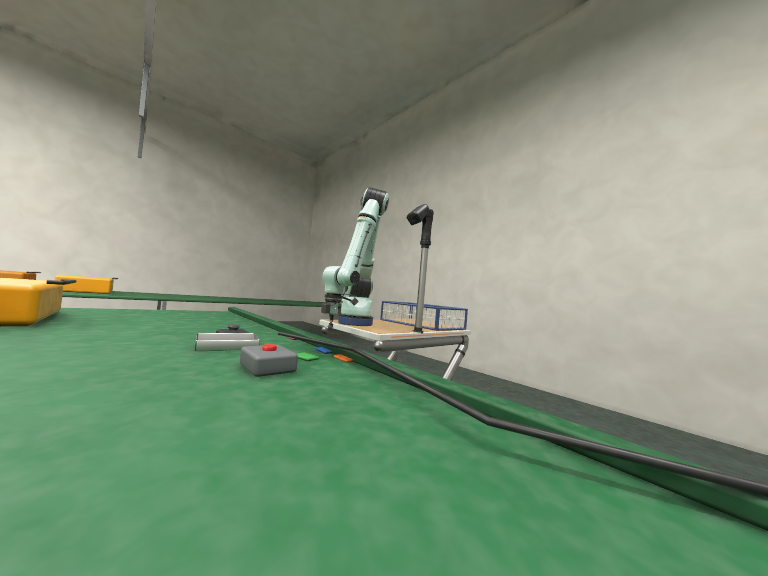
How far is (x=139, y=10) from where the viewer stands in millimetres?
4503

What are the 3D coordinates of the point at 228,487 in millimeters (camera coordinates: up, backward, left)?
(-259, -358, 202)

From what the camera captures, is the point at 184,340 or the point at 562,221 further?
the point at 562,221

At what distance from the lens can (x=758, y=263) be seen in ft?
8.45

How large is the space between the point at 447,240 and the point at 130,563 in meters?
5.26

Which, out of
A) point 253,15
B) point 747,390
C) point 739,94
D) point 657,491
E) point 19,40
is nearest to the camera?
point 657,491

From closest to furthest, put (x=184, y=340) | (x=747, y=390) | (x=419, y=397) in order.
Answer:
(x=419, y=397) → (x=184, y=340) → (x=747, y=390)

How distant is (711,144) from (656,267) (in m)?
1.32

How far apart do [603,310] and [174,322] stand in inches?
169.51

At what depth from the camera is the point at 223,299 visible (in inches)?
199.09

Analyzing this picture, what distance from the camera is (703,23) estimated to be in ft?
9.71

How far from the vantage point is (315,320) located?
8.61m

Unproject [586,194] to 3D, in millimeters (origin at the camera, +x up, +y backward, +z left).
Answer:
(1227, -3617, -2658)

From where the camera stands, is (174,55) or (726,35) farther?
(174,55)

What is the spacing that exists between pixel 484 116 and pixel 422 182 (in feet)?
5.11

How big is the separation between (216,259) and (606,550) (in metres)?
8.71

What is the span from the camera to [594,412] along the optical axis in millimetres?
3138

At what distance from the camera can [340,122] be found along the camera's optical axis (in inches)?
276.66

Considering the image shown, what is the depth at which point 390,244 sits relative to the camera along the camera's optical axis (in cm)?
634.0

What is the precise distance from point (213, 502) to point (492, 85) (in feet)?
20.20

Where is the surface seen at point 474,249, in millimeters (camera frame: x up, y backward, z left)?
(664, -4752, -1561)

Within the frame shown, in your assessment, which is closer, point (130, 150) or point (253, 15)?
point (253, 15)

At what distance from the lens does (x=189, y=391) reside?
25.54 inches
